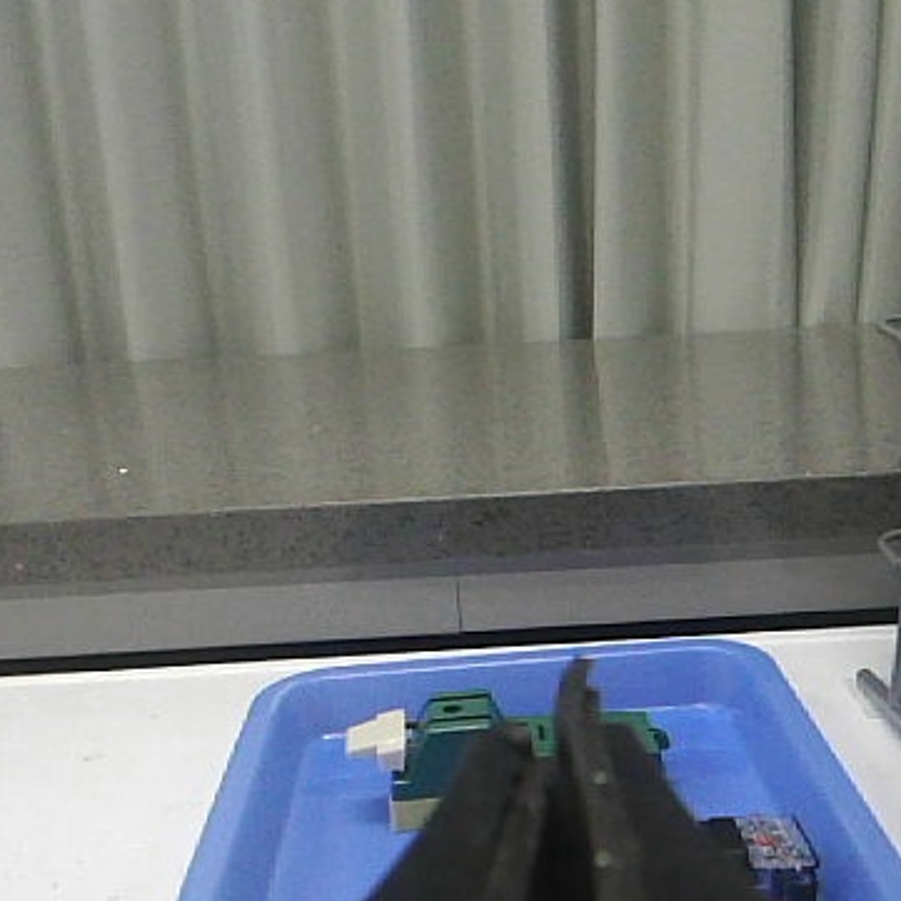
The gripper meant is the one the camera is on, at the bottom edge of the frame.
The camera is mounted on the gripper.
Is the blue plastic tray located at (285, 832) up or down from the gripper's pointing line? down
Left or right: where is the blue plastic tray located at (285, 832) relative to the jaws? left
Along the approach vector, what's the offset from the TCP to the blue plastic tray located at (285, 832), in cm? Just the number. 36.0
